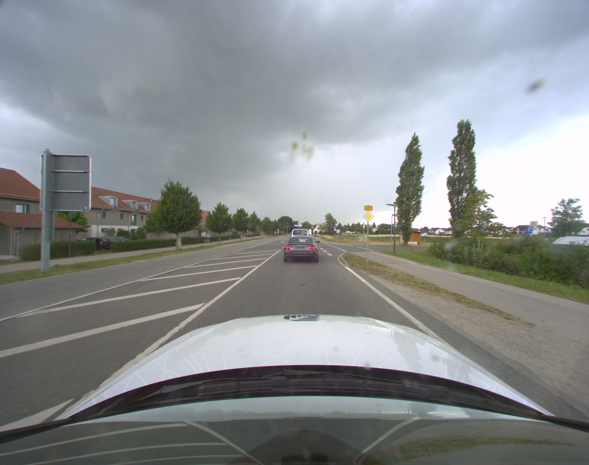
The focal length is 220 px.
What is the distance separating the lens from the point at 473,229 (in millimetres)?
14583

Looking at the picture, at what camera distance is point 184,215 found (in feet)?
73.8

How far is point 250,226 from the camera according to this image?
48204mm

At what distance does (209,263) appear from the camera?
11.4 metres

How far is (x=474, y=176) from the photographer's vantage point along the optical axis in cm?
2885

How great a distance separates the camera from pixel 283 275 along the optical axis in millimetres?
8033

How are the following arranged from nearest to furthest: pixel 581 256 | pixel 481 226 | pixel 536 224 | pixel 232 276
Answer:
pixel 232 276 → pixel 581 256 → pixel 481 226 → pixel 536 224

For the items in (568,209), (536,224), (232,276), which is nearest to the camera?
(232,276)

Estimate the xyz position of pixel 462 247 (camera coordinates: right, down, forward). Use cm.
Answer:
(1130, 114, 1519)

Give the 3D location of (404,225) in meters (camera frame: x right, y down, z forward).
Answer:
(14.59, -0.75, 30.45)

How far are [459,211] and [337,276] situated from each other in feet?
98.4

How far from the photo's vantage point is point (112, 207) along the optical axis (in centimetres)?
4082

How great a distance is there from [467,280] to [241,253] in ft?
43.6

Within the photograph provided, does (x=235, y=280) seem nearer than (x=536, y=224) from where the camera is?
Yes

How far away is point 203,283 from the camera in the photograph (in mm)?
6723

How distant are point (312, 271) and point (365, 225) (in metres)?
26.0

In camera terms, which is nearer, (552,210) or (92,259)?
(92,259)

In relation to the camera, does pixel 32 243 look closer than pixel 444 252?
No

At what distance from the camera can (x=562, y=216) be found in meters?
29.7

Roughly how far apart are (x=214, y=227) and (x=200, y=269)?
27.1 metres

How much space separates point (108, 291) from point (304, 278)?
5533 mm

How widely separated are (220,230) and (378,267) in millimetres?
30522

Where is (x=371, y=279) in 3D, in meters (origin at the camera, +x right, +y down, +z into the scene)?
(2.34, 1.53, 7.06)
